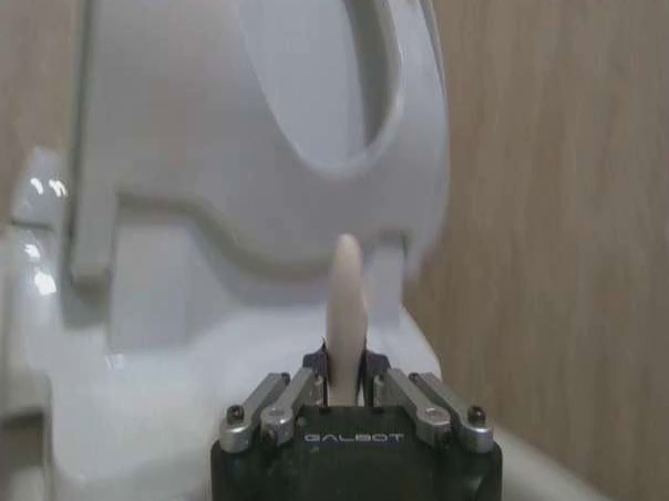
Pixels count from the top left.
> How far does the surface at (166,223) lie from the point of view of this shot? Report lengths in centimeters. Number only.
25.6
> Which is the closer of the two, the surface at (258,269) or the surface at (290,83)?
surface at (258,269)
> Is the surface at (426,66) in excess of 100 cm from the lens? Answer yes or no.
no
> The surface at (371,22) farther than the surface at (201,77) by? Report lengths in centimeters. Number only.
17.3
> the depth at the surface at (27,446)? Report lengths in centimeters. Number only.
22.2
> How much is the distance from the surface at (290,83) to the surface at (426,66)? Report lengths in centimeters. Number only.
16.4
